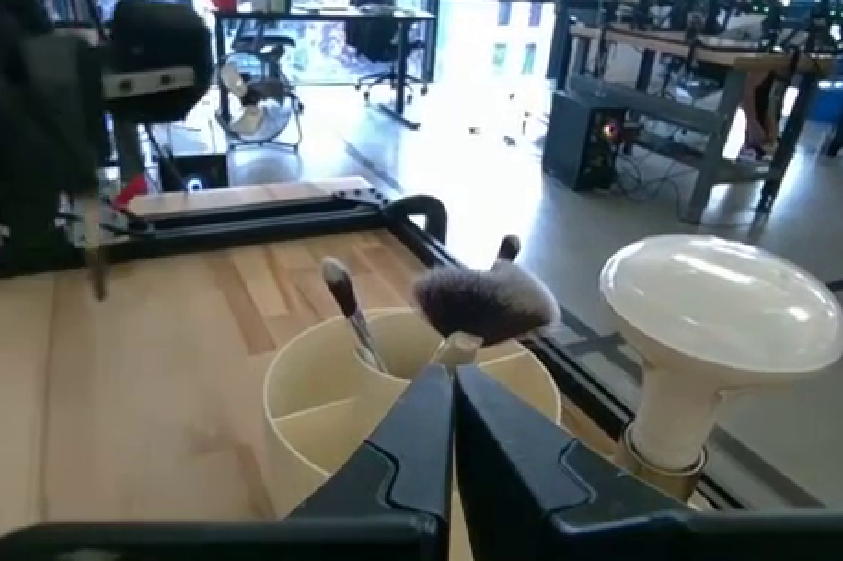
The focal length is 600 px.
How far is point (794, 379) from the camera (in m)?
0.21
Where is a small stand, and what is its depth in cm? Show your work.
Pixel: (724, 308)
Edges: (612, 256), (740, 394)
Span in the image = sqrt((740 - 612)^2 + (394 - 256)^2) = 188 px
Actual span: about 7.5 cm
Depth = focal length * actual span / span in the image = 600 * 7.5 / 188 = 23.9 cm
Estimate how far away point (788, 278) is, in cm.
24.3
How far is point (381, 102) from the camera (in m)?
4.71
